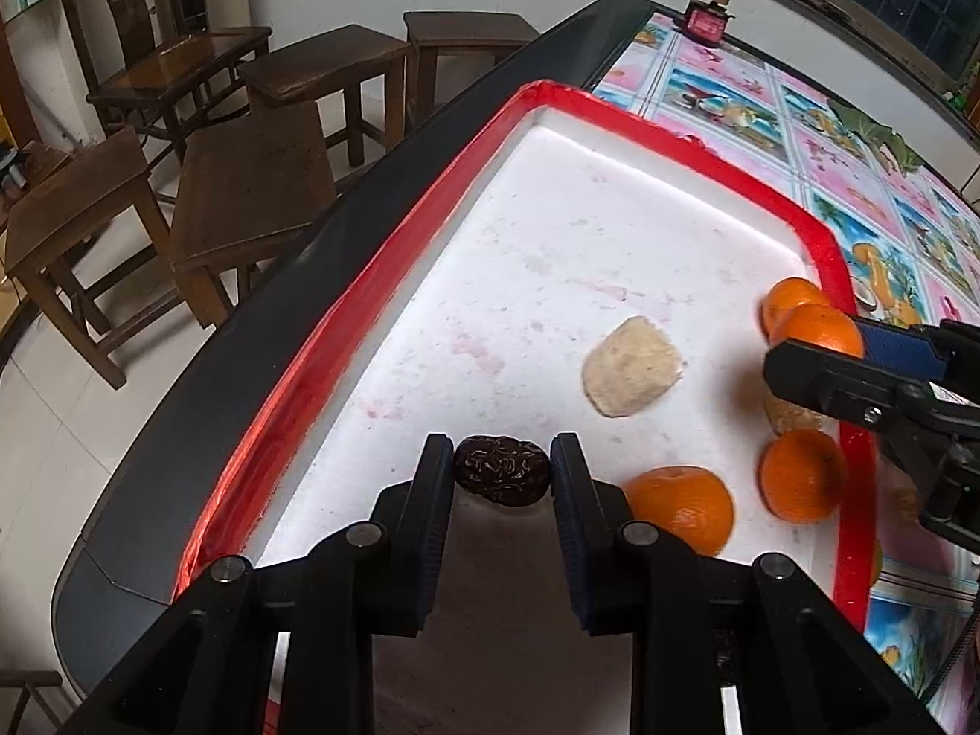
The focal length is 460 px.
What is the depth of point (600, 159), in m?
0.246
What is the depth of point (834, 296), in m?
0.207
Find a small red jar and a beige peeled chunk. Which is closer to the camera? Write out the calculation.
Small red jar: pixel (709, 16), depth ≈ 44.8 cm
Beige peeled chunk: pixel (629, 366), depth ≈ 14.2 cm
Comparison: 14.2 < 44.8
Closer to the camera: beige peeled chunk
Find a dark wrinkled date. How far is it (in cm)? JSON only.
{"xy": [504, 468], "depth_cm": 11.5}
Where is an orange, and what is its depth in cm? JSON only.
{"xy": [815, 328], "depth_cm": 11.9}
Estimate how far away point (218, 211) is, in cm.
56.8
